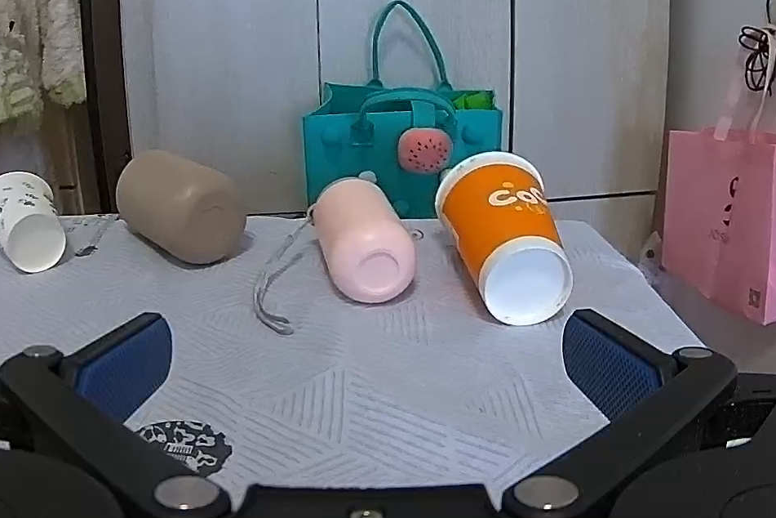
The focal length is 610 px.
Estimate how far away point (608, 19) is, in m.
1.080
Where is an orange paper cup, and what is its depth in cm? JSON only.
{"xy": [506, 237], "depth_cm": 37.8}
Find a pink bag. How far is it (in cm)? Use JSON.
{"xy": [734, 219], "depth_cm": 80.7}
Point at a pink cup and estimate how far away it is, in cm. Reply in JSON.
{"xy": [367, 241], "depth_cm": 39.1}
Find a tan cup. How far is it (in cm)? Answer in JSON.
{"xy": [181, 207], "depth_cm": 43.9}
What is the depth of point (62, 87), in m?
0.937
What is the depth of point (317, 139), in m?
0.890
